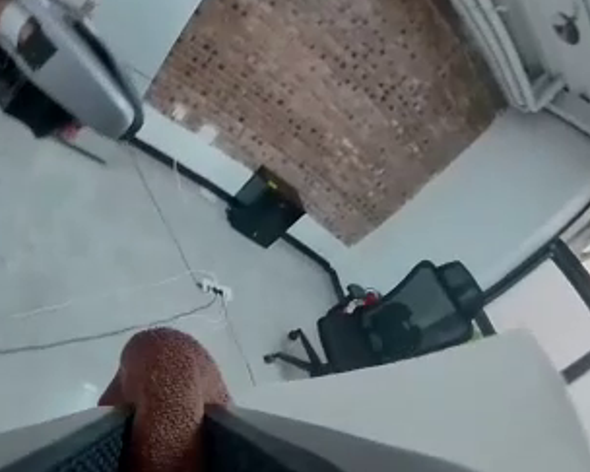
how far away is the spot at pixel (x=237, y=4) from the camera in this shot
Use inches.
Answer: 71.6 inches
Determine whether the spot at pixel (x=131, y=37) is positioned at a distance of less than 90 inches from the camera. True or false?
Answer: True
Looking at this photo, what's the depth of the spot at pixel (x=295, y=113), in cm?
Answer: 241.5 centimetres
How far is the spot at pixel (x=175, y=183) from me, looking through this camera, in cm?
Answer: 222.4 centimetres
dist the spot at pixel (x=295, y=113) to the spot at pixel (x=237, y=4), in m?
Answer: 0.932 metres
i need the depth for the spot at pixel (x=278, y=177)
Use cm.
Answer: 262.2 centimetres
